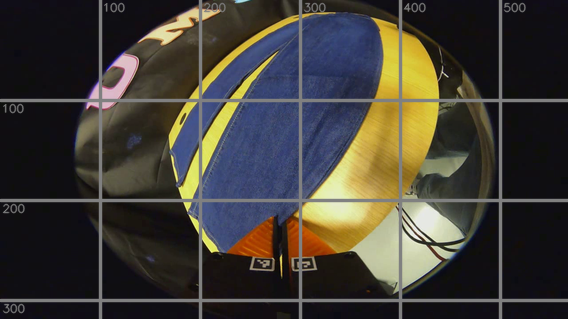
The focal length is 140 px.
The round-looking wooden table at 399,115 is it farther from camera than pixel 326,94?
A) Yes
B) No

B) No

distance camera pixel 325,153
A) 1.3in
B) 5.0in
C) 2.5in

B) 5.0in

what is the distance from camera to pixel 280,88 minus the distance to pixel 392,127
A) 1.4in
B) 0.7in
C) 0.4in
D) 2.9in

D) 2.9in

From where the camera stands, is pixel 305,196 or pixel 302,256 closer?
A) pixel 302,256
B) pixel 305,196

A) pixel 302,256

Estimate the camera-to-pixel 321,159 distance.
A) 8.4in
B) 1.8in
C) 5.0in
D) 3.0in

C) 5.0in

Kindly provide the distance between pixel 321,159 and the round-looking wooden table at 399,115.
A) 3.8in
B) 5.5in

A) 3.8in

